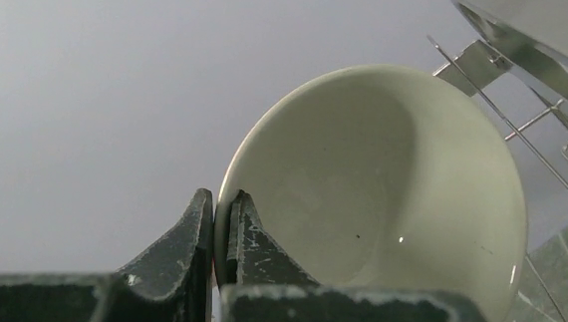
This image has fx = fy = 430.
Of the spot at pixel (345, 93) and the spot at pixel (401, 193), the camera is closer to the spot at pixel (345, 93).
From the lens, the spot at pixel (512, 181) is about 16 cm away.
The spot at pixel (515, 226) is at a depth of 16 cm.
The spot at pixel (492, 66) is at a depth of 27 cm.
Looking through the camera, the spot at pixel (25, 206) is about 54 cm away.
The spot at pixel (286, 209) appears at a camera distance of 17 cm.
